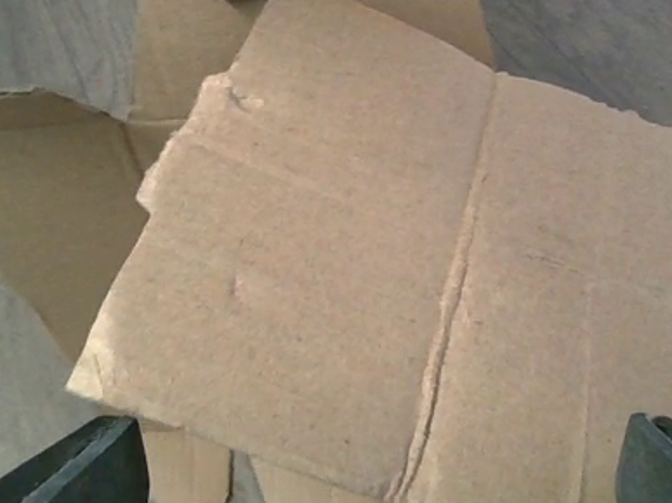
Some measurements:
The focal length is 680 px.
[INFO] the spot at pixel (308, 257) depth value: 0.104 metres
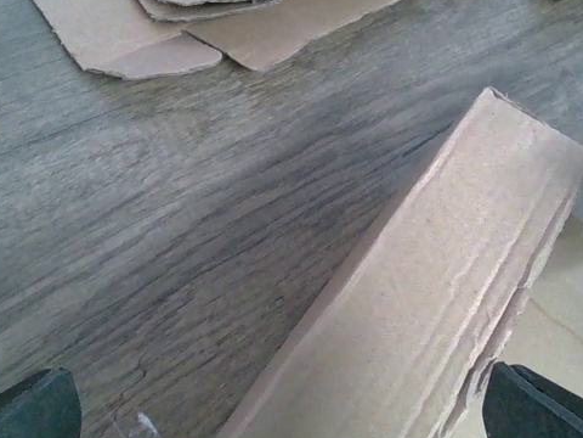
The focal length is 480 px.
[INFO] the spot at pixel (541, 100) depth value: 0.312 metres
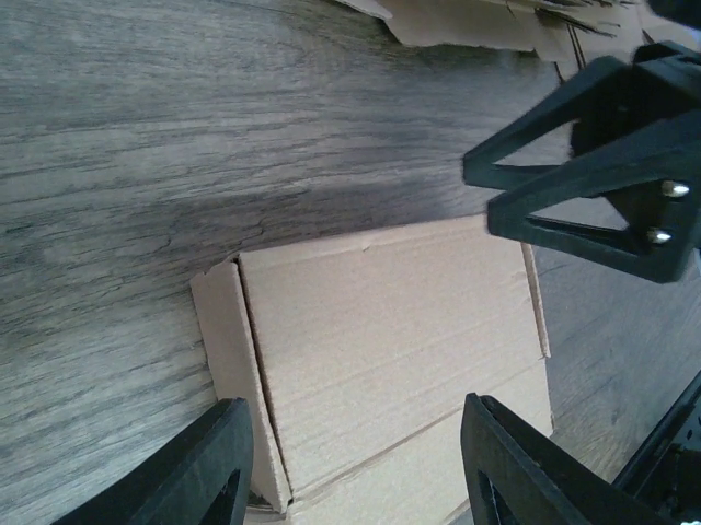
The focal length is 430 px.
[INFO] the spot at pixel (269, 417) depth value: 0.154 metres
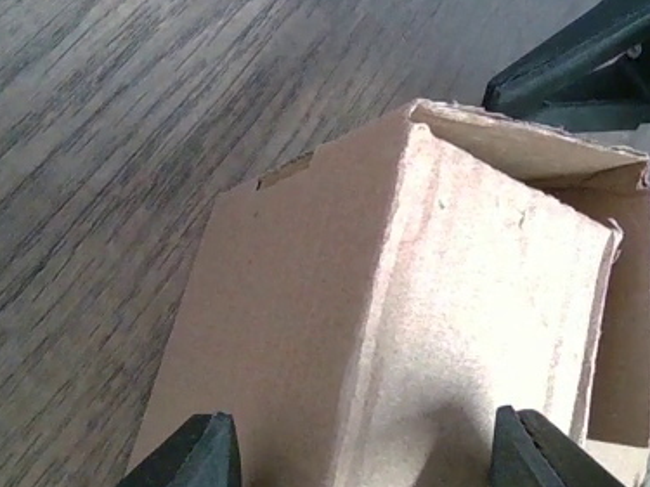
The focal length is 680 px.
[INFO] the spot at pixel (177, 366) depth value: 0.148 metres
